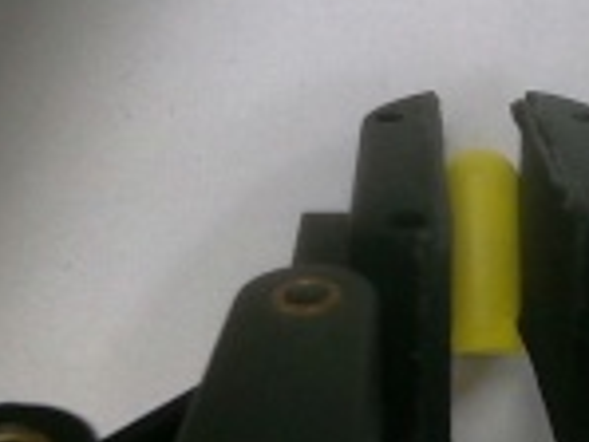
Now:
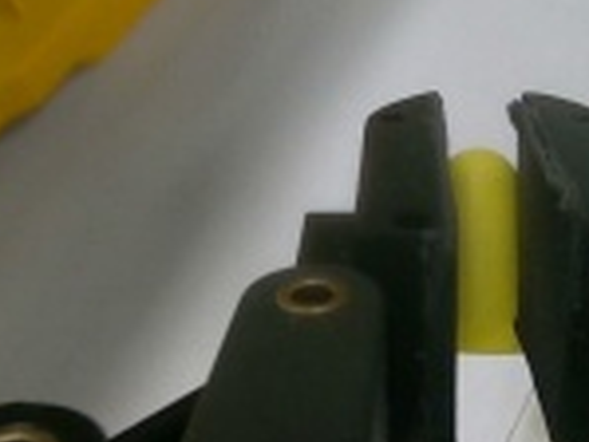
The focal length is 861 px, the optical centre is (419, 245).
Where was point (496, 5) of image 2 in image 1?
out of view
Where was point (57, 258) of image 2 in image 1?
out of view
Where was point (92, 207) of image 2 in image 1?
out of view
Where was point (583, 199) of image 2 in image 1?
on the gripper
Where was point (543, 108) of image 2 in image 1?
on the gripper
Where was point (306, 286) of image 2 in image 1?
on the gripper
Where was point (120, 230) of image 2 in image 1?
out of view
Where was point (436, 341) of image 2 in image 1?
on the gripper
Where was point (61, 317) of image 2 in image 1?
out of view
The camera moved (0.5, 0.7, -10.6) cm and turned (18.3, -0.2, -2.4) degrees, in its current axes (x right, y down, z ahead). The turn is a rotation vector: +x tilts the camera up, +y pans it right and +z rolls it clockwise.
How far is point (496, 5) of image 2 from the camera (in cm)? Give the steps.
Match in image 1: out of view, so can't triangulate
Estimated depth ≈ 26.3 cm
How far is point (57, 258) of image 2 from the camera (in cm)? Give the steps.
Match in image 1: out of view, so can't triangulate
Estimated depth ≈ 21.7 cm
